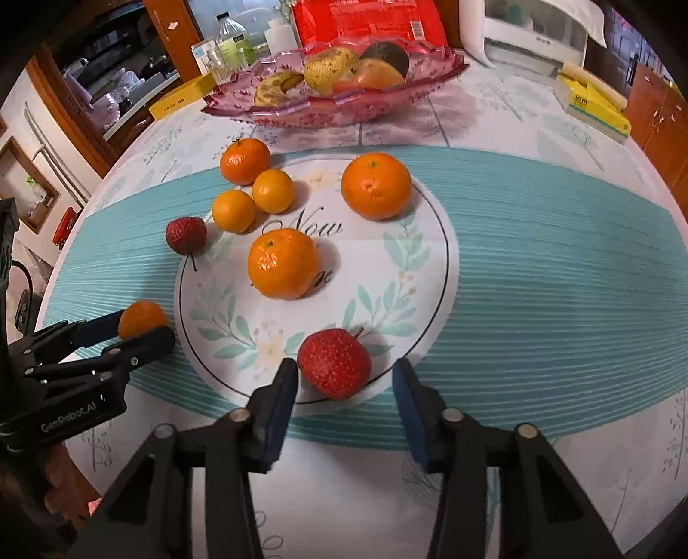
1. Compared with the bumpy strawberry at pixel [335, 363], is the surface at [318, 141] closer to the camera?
no
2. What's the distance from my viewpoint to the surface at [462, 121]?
21.3 cm
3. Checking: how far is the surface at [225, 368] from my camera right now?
14.3 cm
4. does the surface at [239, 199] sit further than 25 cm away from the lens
no
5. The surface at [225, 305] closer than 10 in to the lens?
yes
